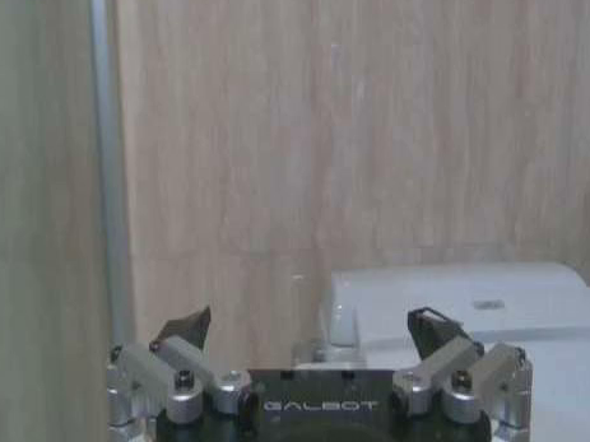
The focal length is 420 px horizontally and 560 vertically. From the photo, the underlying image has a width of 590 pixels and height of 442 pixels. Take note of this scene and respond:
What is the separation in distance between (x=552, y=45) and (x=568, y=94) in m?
0.080

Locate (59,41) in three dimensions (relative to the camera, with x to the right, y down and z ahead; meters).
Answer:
(-0.391, -0.223, 0.673)

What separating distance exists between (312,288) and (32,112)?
21.21 inches

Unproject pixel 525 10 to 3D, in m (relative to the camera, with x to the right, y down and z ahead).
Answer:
(0.429, -0.294, 0.757)

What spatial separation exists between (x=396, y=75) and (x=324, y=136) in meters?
0.160

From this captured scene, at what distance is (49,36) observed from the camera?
663mm

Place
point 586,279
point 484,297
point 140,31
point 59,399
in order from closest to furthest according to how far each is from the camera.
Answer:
point 484,297
point 59,399
point 140,31
point 586,279

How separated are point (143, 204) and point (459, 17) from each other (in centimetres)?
64.5

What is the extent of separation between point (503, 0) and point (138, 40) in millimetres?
676

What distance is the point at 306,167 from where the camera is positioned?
0.782 m

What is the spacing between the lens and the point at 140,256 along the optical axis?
795 mm

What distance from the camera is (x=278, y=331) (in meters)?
0.824

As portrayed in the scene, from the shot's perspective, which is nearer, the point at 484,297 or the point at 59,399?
the point at 484,297

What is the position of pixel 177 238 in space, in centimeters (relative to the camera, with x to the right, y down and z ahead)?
(-22.4, 2.5, 79.2)

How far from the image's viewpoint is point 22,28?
25.47 inches

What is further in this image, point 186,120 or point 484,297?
point 186,120

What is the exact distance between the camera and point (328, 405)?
0.437 ft

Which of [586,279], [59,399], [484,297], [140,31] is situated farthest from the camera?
[586,279]

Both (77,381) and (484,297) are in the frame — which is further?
(77,381)

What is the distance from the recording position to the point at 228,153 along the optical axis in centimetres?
77.3

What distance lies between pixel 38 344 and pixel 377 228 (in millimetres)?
589

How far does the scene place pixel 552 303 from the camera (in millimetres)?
586

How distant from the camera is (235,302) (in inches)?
32.02
